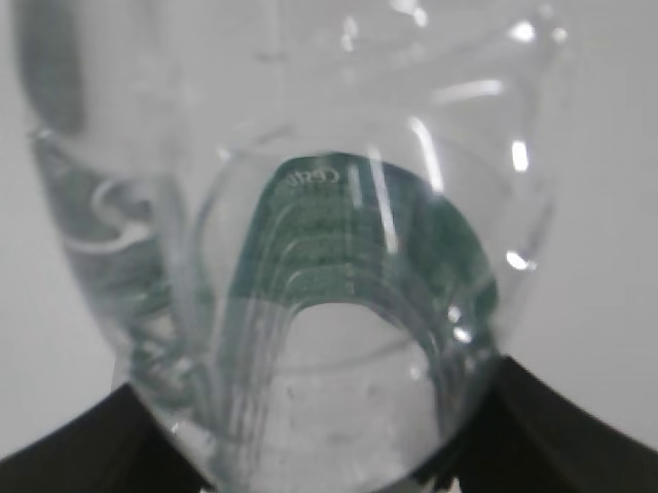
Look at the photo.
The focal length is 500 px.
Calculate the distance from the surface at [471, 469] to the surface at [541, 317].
~18.9cm
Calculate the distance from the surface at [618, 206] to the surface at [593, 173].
~2.2cm
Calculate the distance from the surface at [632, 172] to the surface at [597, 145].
~2.3cm
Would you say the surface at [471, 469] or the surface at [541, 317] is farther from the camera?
the surface at [541, 317]
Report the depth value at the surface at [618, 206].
~25.9cm
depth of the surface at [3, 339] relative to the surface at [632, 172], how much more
~7.2cm
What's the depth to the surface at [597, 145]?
~26.9cm
